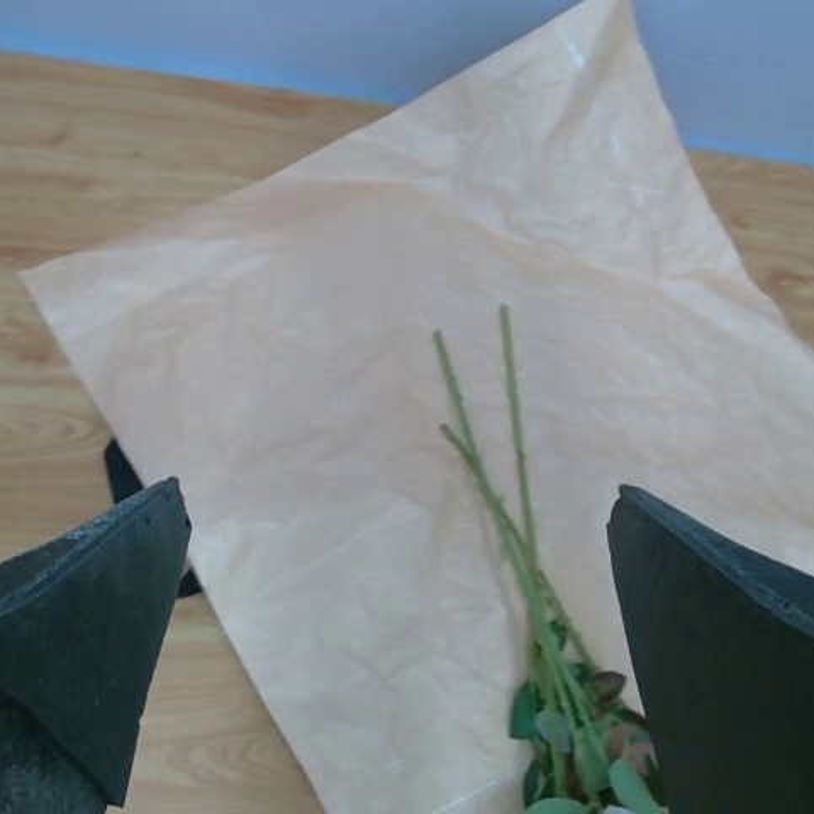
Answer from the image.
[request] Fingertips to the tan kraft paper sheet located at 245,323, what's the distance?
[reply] 16.2 inches.
